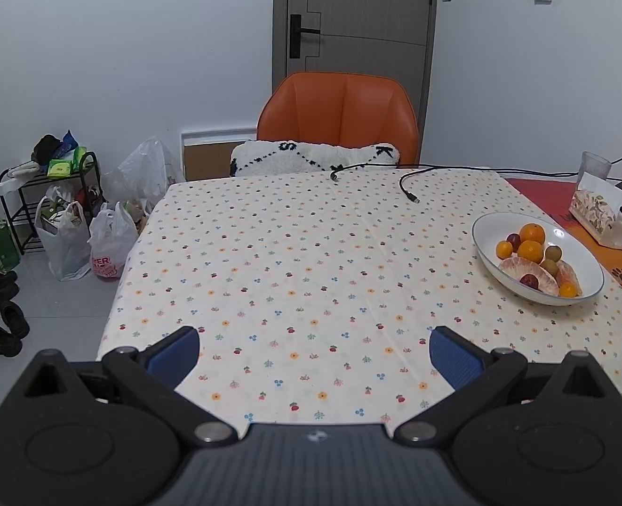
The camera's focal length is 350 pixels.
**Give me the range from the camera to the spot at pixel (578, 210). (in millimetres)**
553 millimetres

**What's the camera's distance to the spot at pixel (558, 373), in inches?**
2.8 inches

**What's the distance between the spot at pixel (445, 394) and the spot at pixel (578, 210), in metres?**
0.551 metres

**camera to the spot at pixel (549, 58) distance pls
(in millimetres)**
884 millimetres

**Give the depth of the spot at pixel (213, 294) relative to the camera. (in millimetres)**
371 millimetres

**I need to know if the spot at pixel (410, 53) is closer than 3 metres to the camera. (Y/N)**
Y

